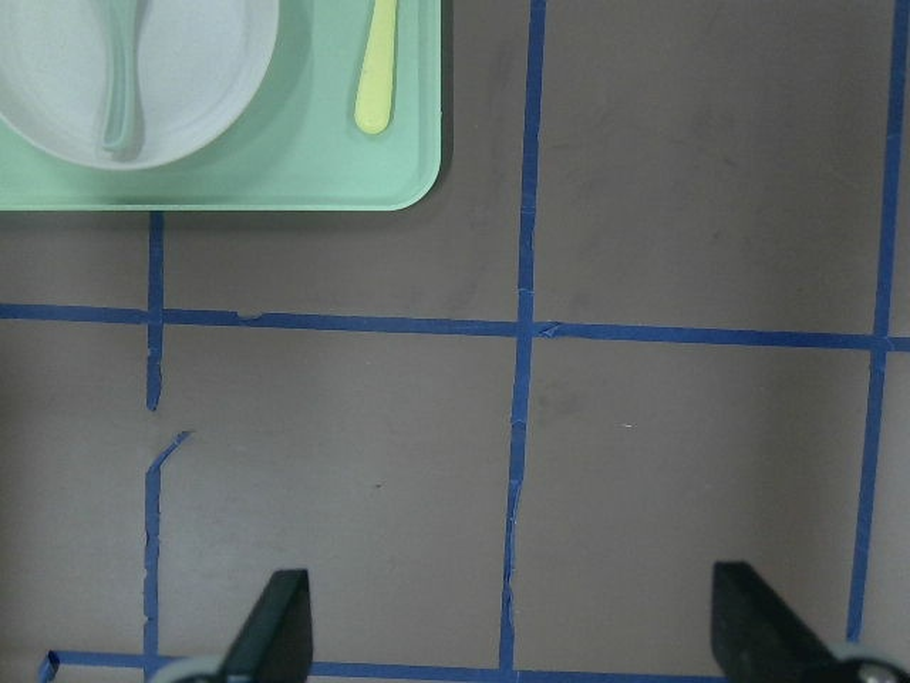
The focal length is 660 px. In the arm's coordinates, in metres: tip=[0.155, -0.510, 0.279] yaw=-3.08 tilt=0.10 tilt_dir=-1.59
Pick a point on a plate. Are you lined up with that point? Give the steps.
Plate: pixel (204, 49)
Spot straight below the gripper: (477, 431)
Error right in the picture ≈ -0.170 m
Error up in the picture ≈ 0.251 m
Picture right, in the arm's axes = (cos(yaw), sin(yaw)) = (cos(-3.08), sin(-3.08)) = (-0.998, -0.062)
Picture up, in the arm's axes = (-sin(yaw), cos(yaw)) = (0.062, -0.998)
Move = error right · picture right + error up · picture up = -0.170 · (-0.998, -0.062) + 0.251 · (0.062, -0.998) = (0.185, -0.240) m
New position = tip + move = (0.155, -0.510) + (0.185, -0.240) = (0.340, -0.750) m
Length of the move = √(0.185² + (-0.240)²) = 0.303 m
Lined up (within 0.02 m)? 0.303 ≥ 0.02, so no
